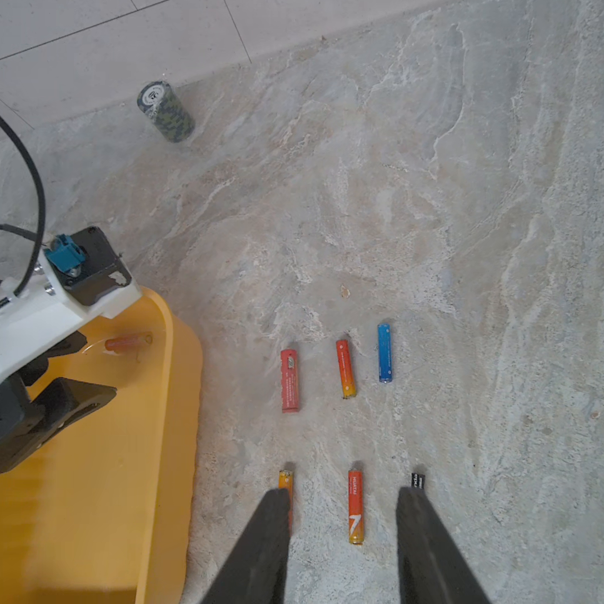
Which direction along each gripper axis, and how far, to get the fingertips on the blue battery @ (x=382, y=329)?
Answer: In gripper coordinates, the offset from the fingertips to the blue battery @ (x=382, y=329) is 3.1 cm to the right, 7.6 cm down and 19.8 cm forward.
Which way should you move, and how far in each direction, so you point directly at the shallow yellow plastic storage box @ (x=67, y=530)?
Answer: Approximately 23.0 cm to the left and 21.8 cm down.
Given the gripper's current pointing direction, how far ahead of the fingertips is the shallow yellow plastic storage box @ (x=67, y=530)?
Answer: About 13.1 cm along the axis.
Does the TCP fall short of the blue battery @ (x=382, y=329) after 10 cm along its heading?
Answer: Yep
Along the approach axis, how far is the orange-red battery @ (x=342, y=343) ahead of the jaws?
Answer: About 19.5 cm, forward only.
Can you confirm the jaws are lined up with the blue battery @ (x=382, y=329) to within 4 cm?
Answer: Nope
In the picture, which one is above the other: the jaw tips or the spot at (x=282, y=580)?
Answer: In the picture, the jaw tips are above the spot at (x=282, y=580).
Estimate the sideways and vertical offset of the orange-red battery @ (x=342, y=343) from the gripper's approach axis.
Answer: The alignment correction needed for the orange-red battery @ (x=342, y=343) in the end effector's frame is 0.2 cm to the left and 8.6 cm down.
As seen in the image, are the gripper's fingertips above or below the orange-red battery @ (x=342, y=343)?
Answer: In the image, the gripper's fingertips are below the orange-red battery @ (x=342, y=343).
